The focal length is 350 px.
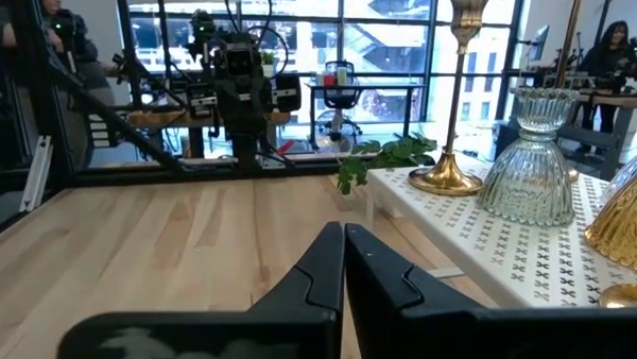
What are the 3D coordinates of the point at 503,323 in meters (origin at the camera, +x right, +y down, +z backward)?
(0.019, 0.015, -0.036)

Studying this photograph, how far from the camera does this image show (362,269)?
0.08 m

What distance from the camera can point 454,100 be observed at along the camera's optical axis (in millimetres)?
298

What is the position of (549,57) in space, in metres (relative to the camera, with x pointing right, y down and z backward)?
(2.644, -1.390, -3.912)

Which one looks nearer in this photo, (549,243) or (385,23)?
(549,243)

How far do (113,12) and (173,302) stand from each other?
3848 mm

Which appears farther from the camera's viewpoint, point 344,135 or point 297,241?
point 344,135

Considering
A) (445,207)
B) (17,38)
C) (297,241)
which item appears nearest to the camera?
(445,207)

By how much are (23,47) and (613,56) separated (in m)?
4.02

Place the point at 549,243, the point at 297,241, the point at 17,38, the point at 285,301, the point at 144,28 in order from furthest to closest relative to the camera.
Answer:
1. the point at 144,28
2. the point at 17,38
3. the point at 297,241
4. the point at 549,243
5. the point at 285,301

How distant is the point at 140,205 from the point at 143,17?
3669 millimetres

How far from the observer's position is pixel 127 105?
1719 millimetres

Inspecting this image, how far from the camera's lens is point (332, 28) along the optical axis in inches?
169.97

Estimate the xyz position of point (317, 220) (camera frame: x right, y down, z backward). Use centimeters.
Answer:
(-0.1, 6.6, -55.8)

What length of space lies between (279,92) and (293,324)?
1.893 ft

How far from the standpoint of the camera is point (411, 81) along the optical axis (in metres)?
4.71

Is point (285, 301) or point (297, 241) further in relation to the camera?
point (297, 241)

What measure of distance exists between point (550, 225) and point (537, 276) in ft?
0.26

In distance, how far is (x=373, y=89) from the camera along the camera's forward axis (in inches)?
182.11

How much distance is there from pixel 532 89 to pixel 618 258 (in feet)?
0.39

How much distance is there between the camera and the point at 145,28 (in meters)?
3.52

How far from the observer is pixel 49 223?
535 millimetres

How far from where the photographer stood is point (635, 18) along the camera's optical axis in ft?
10.42
